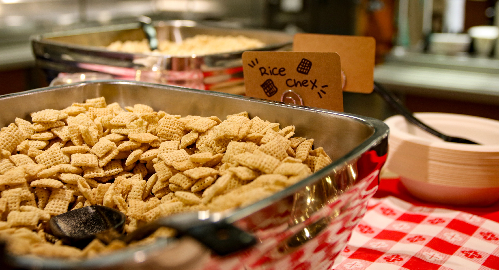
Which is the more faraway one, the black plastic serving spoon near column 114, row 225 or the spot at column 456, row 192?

The spot at column 456, row 192

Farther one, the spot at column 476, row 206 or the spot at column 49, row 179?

The spot at column 476, row 206

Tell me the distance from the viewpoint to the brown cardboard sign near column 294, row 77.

46.9 cm

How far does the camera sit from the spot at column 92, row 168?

42.0 cm

